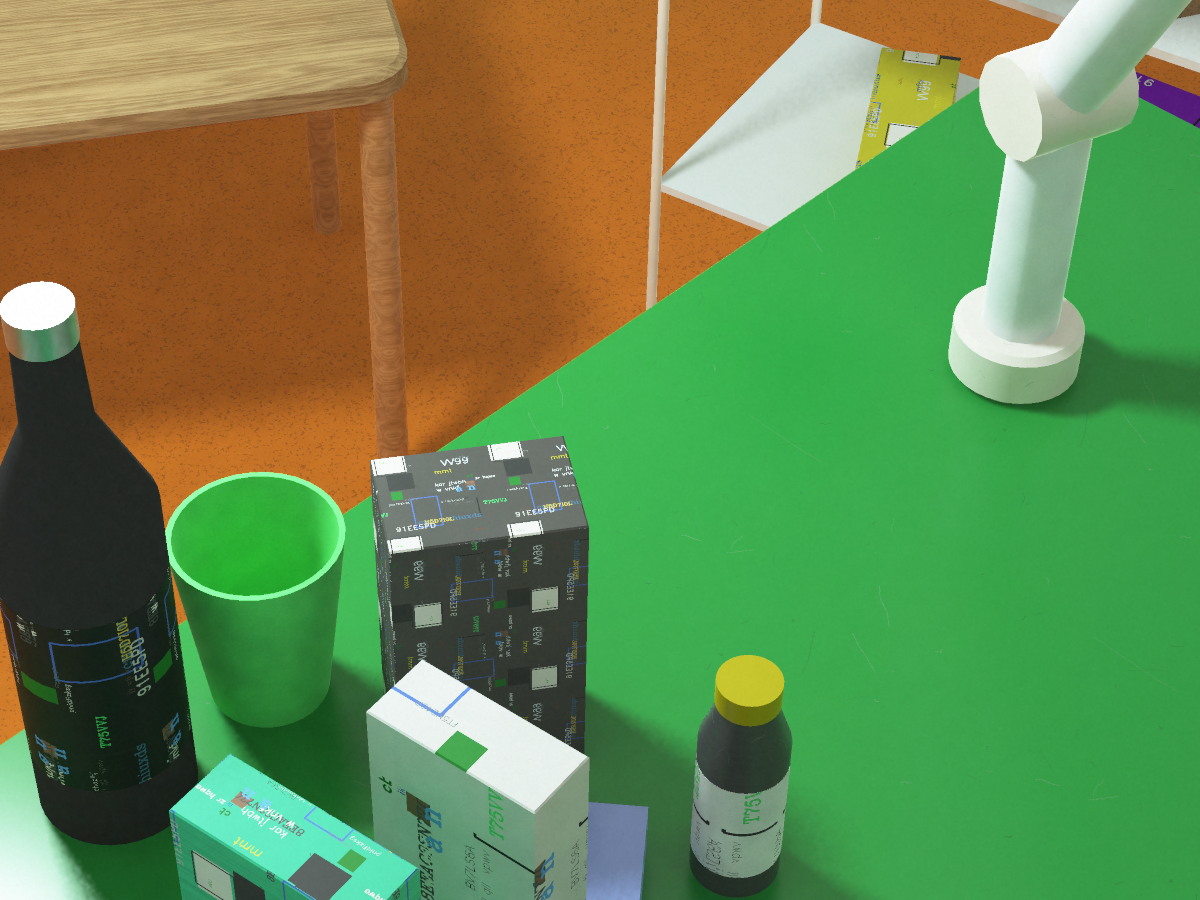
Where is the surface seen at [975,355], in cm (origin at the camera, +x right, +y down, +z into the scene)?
(20.8, -5.2, 145.4)

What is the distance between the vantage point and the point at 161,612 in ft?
3.81

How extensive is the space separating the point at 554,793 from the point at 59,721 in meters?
0.25

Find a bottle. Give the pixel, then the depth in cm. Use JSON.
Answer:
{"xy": [741, 780], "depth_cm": 116.1}

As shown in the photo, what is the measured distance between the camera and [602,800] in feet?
4.13

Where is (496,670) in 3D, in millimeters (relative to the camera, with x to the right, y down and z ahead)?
(-48, 102, 1213)

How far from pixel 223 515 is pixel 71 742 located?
145 millimetres

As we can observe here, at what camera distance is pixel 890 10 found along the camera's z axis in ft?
9.52

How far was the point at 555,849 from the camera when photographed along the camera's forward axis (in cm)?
109.3

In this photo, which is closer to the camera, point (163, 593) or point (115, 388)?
point (163, 593)

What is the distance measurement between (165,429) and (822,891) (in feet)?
4.24

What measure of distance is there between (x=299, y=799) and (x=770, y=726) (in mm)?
226

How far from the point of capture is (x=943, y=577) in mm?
1371

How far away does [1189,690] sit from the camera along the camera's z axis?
1318 mm

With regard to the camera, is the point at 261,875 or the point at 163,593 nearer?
the point at 261,875

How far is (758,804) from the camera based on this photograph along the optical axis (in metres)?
1.17

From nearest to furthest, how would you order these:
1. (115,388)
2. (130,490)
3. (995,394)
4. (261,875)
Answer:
(261,875) → (130,490) → (995,394) → (115,388)

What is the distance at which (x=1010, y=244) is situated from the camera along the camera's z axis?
141.2 centimetres
